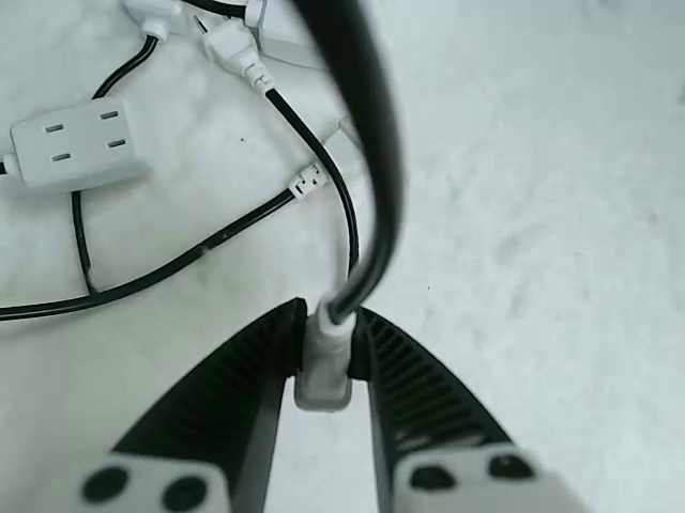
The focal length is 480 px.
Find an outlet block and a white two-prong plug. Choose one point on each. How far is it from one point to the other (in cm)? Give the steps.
Outlet block: at (80, 144), depth ≈ 19.4 cm
White two-prong plug: at (322, 374), depth ≈ 12.7 cm
Difference in the image plane ≈ 12.3 cm
Depth difference = 19.4 - 12.7 = 6.7 cm
Distance = sqrt(difference in the image plane^2 + depth difference^2) = sqrt(12.3^2 + 6.7^2) = 14.0 cm
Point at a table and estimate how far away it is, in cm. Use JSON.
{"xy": [557, 214], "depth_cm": 21.4}
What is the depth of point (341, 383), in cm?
12.9
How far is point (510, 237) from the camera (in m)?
0.21
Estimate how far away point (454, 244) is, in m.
0.21
